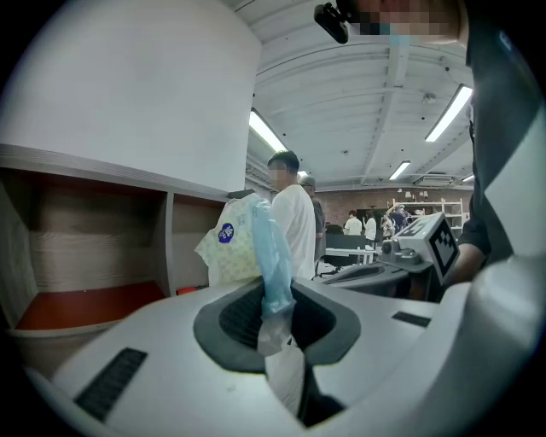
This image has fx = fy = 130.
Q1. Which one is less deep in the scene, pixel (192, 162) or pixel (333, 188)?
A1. pixel (192, 162)

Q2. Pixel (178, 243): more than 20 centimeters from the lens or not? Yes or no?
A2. yes

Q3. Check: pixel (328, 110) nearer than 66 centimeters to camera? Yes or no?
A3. no

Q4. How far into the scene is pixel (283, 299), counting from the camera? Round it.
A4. 10 centimeters

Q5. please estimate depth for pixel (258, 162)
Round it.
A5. 329 centimeters

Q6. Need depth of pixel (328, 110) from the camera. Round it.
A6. 156 centimeters

